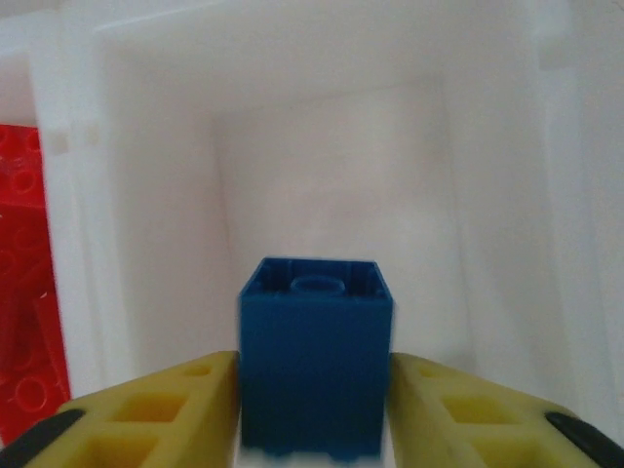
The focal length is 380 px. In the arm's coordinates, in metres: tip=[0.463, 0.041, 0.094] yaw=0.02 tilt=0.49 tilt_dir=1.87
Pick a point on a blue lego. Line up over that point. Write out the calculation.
Blue lego: pixel (315, 331)
Spot straight below the gripper: (315, 371)
Gap right in the image ≈ 0.001 m
Gap up in the image ≈ 0.014 m
Image right, in the arm's axes = (cos(yaw), sin(yaw)) = (cos(0.02), sin(0.02)) = (1.000, 0.020)
Image up, in the arm's axes = (-sin(yaw), cos(yaw)) = (-0.020, 1.000)
Move = gap right * image right + gap up * image up = 0.001 * (1.000, 0.020) + 0.014 * (-0.020, 1.000) = (0.001, 0.014) m
New position = tip + move = (0.463, 0.041) + (0.001, 0.014) = (0.464, 0.055) m
Distance to move = sqrt(0.001^2 + 0.014^2) = 0.014 m
Lined up before moving (within 0.02 m)? 0.014 < 0.02, so yes
